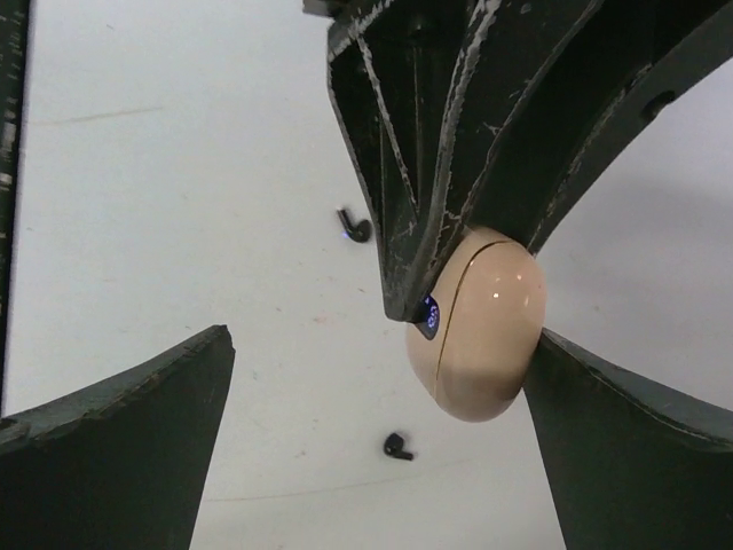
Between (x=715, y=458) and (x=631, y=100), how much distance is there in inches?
3.14

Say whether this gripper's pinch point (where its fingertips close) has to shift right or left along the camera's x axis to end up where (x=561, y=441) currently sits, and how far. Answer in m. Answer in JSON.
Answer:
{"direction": "right", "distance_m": 0.043}

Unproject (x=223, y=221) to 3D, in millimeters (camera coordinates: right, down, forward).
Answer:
(-95, -36, 332)

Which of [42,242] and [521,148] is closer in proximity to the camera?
[521,148]

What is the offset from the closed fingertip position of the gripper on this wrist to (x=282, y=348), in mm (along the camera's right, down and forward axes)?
(-62, 35, 201)

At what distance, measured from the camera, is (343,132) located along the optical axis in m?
0.147

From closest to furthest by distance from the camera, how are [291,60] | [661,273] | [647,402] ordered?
[647,402] → [291,60] → [661,273]

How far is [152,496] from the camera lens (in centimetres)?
9.7

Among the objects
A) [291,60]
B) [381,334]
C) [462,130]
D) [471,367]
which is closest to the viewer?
[462,130]

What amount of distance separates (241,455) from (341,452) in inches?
2.93

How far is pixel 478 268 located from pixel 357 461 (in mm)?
292

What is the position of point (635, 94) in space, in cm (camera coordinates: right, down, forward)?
(6.0, -4.0, 10.7)

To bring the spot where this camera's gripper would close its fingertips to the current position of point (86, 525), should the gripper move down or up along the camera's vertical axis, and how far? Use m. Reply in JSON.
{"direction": "down", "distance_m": 0.021}

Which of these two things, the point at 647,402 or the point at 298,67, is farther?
the point at 298,67

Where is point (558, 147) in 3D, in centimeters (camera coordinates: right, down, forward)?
(4.8, -3.2, 12.2)

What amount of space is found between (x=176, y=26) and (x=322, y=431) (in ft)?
0.958

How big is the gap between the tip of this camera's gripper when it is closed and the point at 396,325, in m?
0.234

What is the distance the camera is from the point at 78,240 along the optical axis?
0.303 meters

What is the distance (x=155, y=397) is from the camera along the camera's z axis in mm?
98

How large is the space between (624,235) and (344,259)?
0.280m

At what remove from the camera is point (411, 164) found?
12.9 cm

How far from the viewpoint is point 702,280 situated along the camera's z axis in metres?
0.502

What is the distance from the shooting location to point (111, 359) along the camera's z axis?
313mm

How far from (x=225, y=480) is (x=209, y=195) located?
196 mm

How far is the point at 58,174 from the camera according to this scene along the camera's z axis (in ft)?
0.975

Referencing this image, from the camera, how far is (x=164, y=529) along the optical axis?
10.2 centimetres

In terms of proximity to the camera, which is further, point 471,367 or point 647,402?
point 471,367
